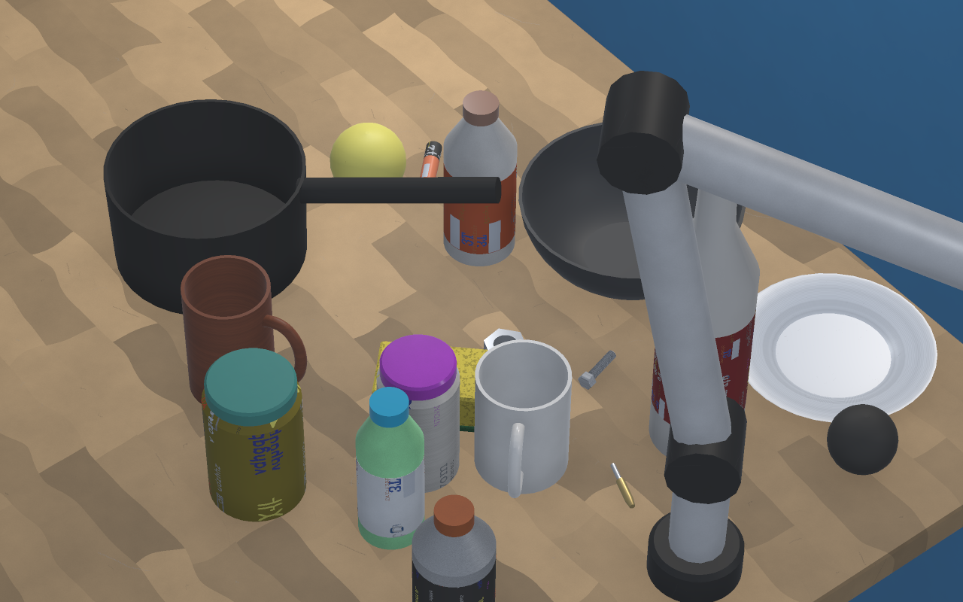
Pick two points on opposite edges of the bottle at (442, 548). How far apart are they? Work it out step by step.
Actual size ≈ 6.2 cm
Edges: (411, 548), (495, 548)
Apparent size = 495 − 411 = 84 px
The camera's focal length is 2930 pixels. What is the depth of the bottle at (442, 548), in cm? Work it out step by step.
Distance from the camera = focal length × actual size ÷ apparent size = 2930 × 6.2 ÷ 84 = 216.3 cm
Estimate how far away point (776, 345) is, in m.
2.449
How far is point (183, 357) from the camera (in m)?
2.439
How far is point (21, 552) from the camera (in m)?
2.293
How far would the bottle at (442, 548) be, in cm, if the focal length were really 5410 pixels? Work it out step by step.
Distance from the camera = focal length × actual size ÷ apparent size = 5410 × 6.2 ÷ 84 = 399.3 cm
